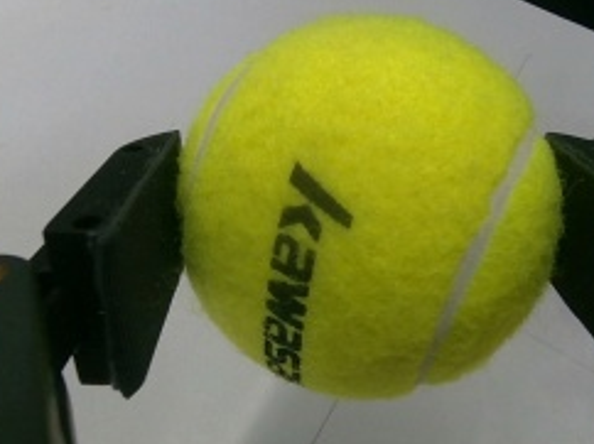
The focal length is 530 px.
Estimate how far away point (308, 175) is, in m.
0.08
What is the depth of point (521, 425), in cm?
19.4
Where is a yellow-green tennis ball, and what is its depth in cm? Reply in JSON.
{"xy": [371, 190], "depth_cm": 7.6}
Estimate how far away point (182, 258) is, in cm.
10.4
